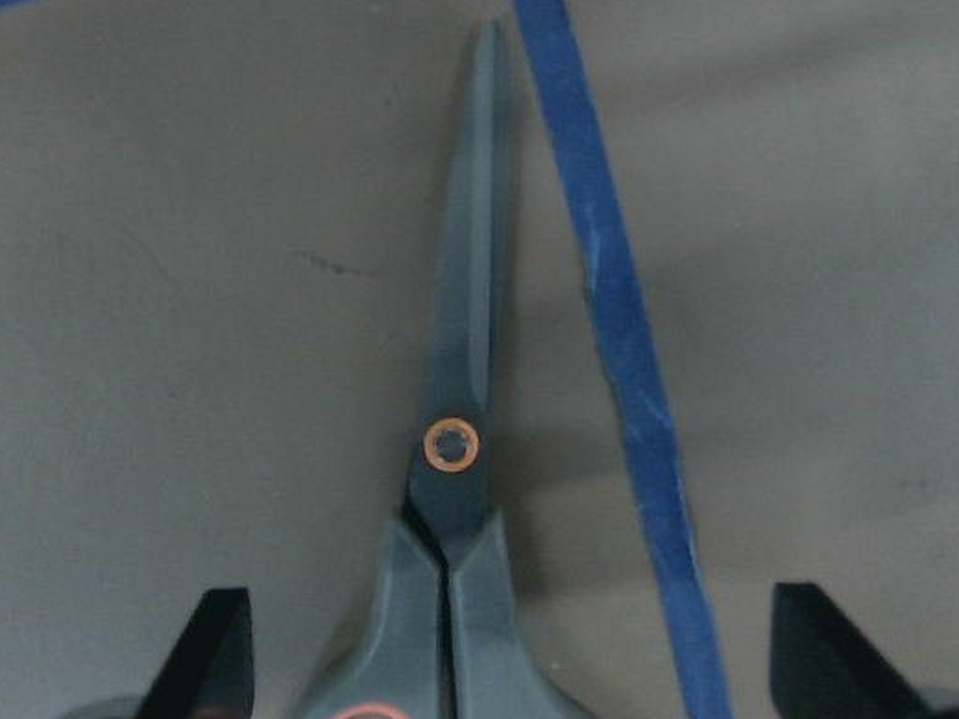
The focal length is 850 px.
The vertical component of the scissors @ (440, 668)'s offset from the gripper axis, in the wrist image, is 19 mm down.
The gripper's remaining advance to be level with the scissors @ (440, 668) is 13 mm.
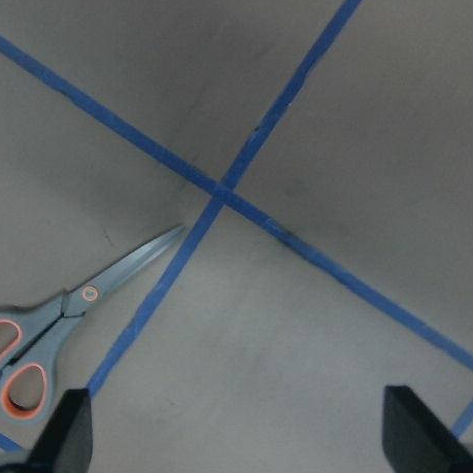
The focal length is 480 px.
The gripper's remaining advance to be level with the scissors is 172 mm.
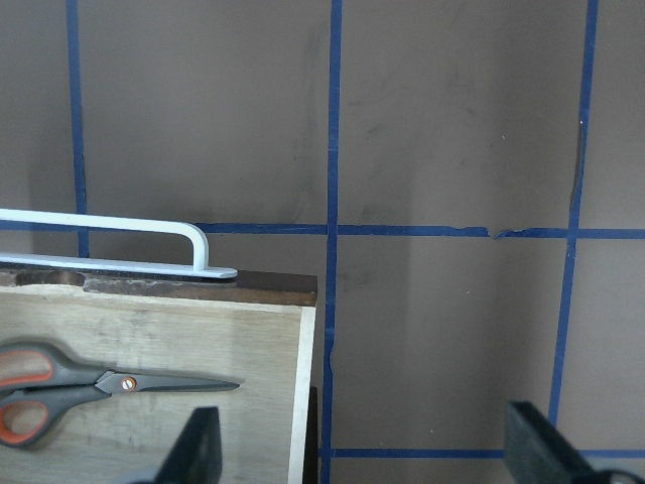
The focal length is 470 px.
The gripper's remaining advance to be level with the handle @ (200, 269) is 148 mm.
